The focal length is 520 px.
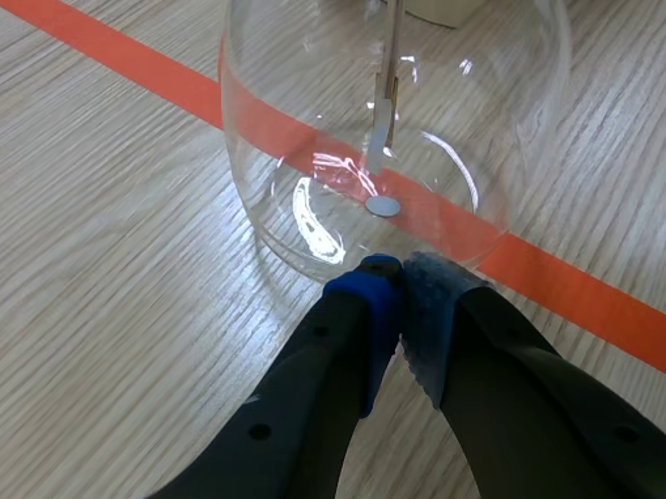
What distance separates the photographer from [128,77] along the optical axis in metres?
0.224

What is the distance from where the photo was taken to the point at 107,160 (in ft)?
0.653

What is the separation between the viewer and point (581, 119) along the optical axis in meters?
0.209

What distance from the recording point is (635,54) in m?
0.231

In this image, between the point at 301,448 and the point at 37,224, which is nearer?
the point at 301,448

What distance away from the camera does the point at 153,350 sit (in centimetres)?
15.8

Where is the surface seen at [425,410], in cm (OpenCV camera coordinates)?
(2.7, 4.7, 14.6)

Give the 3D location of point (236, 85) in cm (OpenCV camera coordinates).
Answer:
(-4.0, -6.9, 21.9)

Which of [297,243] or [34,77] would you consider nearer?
[297,243]

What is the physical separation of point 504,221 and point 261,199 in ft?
0.285

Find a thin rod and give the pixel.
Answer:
(395,37)

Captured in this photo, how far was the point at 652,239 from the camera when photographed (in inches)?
6.95

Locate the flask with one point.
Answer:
[397, 89]

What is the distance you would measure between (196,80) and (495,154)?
12.8 cm

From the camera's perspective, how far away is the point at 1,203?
18.9cm

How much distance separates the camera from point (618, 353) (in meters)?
0.154

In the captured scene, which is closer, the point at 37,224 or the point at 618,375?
the point at 618,375

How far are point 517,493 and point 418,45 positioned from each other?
0.200 meters
